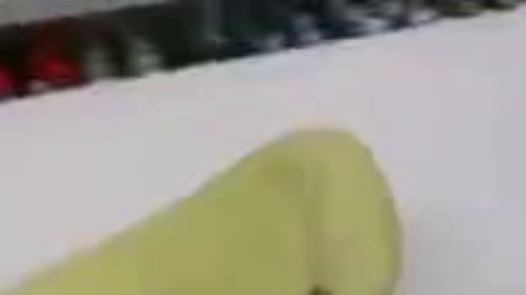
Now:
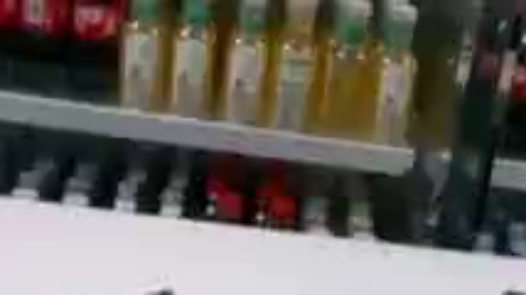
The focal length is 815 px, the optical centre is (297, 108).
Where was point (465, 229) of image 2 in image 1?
[252, 33]
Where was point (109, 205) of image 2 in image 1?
out of view
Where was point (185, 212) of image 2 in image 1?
out of view
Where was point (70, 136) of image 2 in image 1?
out of view
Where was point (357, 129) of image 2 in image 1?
out of view
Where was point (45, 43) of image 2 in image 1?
out of view
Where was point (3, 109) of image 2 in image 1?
out of view
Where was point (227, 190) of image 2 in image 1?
out of view
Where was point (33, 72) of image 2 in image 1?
out of view
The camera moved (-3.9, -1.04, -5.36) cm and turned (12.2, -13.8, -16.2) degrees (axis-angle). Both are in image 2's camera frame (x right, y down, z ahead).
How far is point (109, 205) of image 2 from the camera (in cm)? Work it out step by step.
Same point in image 1: out of view, so can't triangulate
Depth by eye ~ 121.1 cm
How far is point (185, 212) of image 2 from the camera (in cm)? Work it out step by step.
Same point in image 1: out of view, so can't triangulate
Depth by eye ~ 122.3 cm
